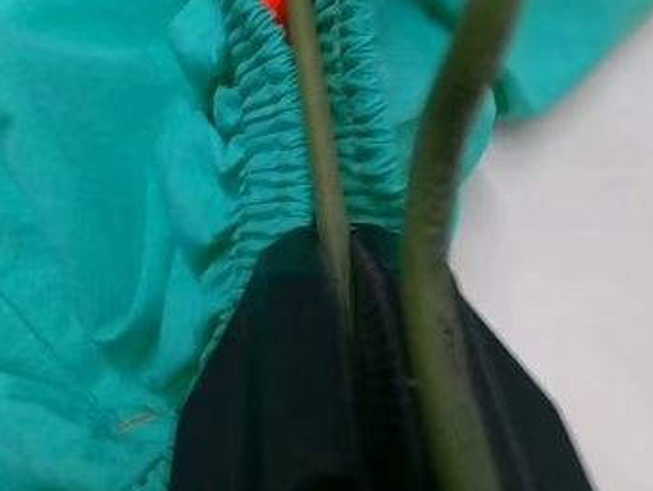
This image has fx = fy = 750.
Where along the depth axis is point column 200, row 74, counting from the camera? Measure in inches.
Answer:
4.4
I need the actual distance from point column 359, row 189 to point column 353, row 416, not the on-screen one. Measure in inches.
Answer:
1.3
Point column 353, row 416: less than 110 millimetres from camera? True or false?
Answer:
true
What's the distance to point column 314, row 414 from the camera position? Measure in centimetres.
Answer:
6.5
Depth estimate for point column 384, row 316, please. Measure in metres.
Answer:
0.074
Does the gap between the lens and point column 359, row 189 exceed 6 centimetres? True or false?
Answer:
true
